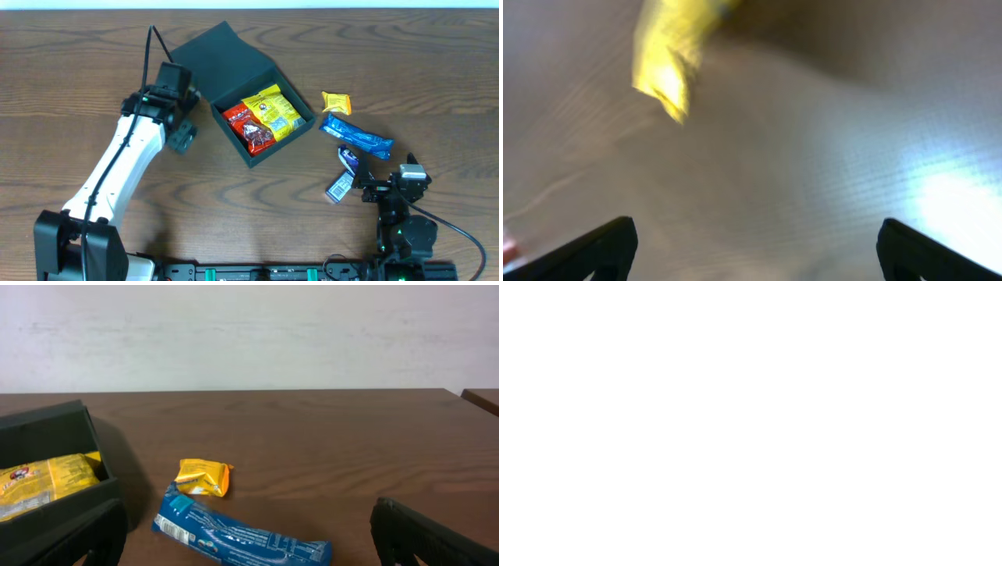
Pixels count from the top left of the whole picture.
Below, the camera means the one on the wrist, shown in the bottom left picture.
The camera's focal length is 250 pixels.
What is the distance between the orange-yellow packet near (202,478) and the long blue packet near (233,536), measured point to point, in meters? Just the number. 0.097
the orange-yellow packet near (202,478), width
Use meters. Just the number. 0.044
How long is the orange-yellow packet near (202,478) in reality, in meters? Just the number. 0.064
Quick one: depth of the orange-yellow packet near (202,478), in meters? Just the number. 0.308
